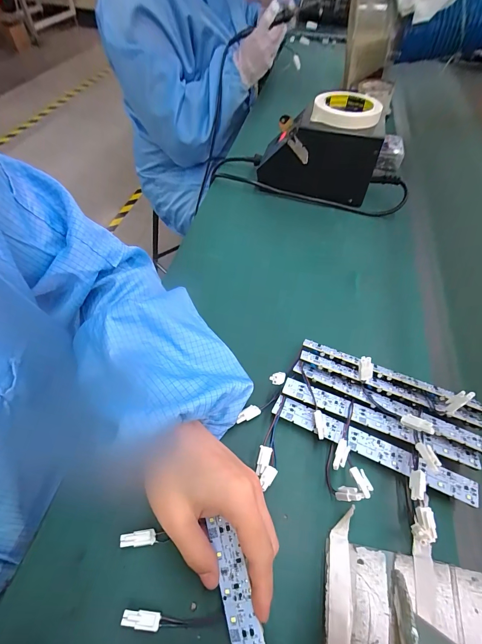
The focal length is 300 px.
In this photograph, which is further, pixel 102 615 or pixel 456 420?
pixel 456 420

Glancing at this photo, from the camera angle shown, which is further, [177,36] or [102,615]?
[177,36]

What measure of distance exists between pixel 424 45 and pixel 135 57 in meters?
0.653

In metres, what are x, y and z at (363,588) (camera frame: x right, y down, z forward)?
(0.095, 0.208, 0.197)

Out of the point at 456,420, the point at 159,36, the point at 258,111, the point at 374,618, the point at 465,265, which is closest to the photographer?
the point at 374,618

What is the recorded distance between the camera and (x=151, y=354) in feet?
0.877

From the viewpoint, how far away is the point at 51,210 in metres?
0.320

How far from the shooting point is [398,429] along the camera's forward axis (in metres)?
0.275

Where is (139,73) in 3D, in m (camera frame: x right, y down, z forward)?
(-0.222, -0.527, 0.797)

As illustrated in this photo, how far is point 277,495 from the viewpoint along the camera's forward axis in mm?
246

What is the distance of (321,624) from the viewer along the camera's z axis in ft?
0.603

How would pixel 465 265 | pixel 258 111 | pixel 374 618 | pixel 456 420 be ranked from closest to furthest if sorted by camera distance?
1. pixel 374 618
2. pixel 456 420
3. pixel 465 265
4. pixel 258 111

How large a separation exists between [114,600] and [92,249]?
29.7 cm

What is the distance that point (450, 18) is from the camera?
76.4cm

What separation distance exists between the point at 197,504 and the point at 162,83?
2.911ft

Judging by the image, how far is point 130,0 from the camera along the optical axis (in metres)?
0.767

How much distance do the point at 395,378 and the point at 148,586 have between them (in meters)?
0.295

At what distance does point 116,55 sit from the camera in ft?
2.700

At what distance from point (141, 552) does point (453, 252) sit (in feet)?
1.713

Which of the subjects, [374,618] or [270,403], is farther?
[270,403]

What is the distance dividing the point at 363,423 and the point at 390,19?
890 mm

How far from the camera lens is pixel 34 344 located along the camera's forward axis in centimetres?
29.9

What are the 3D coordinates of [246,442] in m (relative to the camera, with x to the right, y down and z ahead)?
(0.006, 0.122, 0.277)
